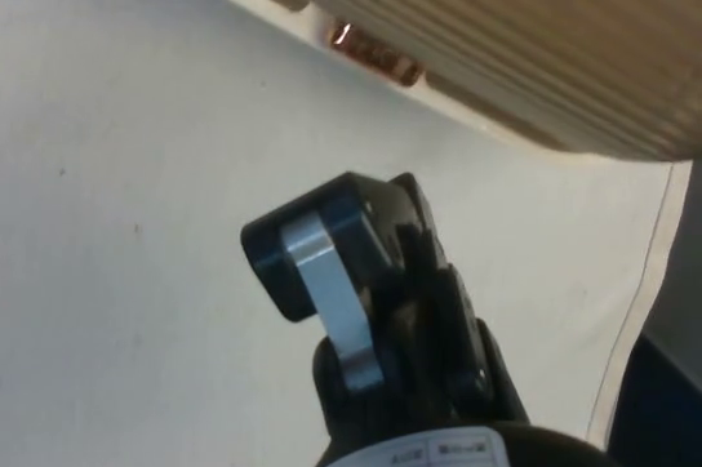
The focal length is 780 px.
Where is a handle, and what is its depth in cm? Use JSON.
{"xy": [373, 52], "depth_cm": 33.3}
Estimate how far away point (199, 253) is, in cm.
52.9
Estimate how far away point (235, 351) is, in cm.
58.4
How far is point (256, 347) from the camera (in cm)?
58.7
